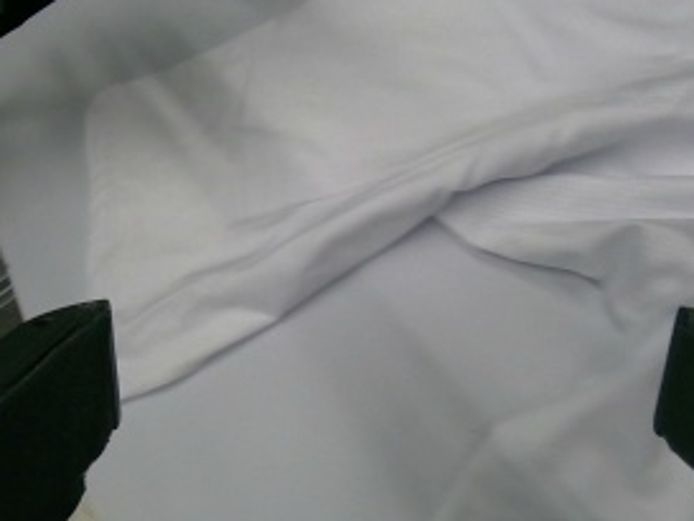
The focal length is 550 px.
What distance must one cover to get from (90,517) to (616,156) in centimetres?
23.9

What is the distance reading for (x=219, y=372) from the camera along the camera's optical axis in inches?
8.58

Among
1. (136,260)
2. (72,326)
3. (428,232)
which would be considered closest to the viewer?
(72,326)

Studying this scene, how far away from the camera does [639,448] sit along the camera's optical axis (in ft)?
0.55

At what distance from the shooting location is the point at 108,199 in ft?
0.93

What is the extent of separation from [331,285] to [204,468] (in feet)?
0.28

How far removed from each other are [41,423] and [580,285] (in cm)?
17.6

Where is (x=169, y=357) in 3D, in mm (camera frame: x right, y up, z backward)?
(-74, -40, -227)

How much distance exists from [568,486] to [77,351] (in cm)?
14.9

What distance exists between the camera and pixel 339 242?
9.11 inches

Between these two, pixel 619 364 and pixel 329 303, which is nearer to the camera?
pixel 619 364

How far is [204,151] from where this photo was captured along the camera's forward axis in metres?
0.28

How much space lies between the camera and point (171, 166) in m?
0.28

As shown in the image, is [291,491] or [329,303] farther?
[329,303]

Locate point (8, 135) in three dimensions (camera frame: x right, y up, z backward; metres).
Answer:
(-0.209, 0.077, -0.335)

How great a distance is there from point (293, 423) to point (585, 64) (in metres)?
0.19

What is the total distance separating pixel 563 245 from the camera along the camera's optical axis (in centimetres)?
20.2

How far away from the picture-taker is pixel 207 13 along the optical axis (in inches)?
13.35

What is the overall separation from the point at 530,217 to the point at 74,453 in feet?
0.58

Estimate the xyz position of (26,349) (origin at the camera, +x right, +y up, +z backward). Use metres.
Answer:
(-0.044, -0.012, -0.073)

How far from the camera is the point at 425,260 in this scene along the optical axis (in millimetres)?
217

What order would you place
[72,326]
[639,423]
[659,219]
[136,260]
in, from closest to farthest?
[72,326], [639,423], [659,219], [136,260]

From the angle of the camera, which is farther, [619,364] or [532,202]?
[532,202]
